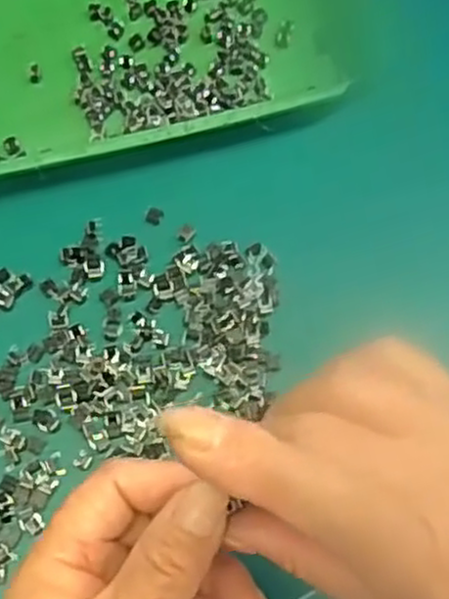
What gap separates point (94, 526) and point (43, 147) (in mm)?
186

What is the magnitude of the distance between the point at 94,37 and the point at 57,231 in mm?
96

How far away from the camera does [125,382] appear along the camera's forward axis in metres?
0.30

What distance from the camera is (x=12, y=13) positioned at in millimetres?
359

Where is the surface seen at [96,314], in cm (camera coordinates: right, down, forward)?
(-5.4, 0.7, 30.9)

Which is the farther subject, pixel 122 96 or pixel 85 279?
pixel 122 96

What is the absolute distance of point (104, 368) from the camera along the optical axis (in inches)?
11.68

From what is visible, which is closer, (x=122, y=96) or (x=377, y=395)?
(x=377, y=395)

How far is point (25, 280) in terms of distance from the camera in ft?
1.02

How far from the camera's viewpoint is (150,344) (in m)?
0.31

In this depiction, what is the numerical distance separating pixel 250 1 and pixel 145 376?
194 mm

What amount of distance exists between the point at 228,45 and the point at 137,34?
1.68 inches

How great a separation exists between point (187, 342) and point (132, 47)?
0.14 metres

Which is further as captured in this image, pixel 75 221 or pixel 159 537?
pixel 75 221

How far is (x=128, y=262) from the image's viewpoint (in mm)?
320

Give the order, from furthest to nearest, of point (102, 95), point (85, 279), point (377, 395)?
1. point (102, 95)
2. point (85, 279)
3. point (377, 395)

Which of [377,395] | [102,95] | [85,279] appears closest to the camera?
[377,395]

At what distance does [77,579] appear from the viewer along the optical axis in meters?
0.21

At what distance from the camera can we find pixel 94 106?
346 millimetres

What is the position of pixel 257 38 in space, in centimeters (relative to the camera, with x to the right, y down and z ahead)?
(1.5, -12.0, 37.0)

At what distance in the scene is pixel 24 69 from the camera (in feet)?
1.15

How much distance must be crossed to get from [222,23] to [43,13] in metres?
0.08

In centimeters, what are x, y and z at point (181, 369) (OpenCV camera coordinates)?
(-1.8, 3.0, 30.3)
